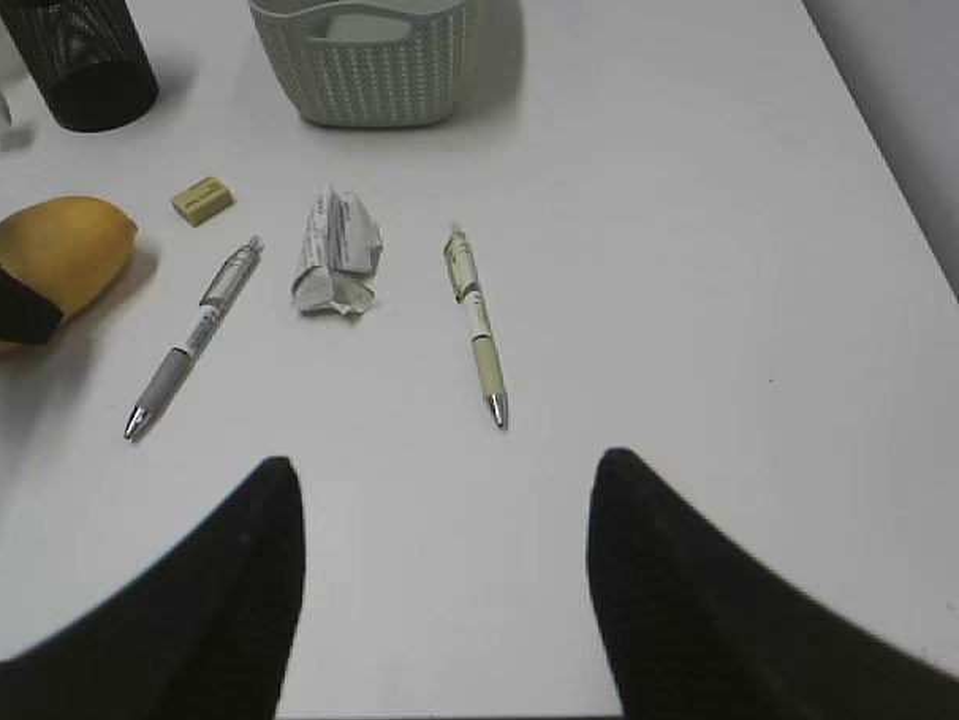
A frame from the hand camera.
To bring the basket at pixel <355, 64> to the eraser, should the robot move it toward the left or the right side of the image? left
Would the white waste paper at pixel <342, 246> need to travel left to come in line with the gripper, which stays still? No
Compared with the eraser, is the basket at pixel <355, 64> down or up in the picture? up
